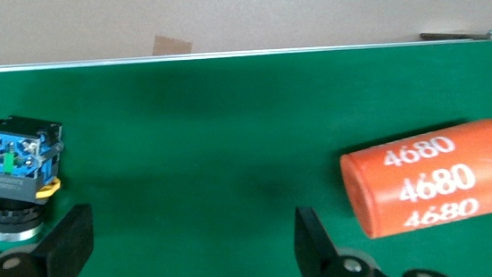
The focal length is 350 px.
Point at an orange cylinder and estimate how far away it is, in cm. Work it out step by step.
Location: (434, 178)
Opposite edges: (419, 135), (439, 223)
Span in the image = sqrt((439 - 419)^2 + (223 - 135)^2) = 90 px
Physical span ≈ 4.5 cm
Distance = focal length * physical span / span in the image = 350 * 4.5 / 90 = 17.5 cm
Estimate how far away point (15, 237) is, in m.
0.20
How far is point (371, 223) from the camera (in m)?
0.17
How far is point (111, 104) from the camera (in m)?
0.20
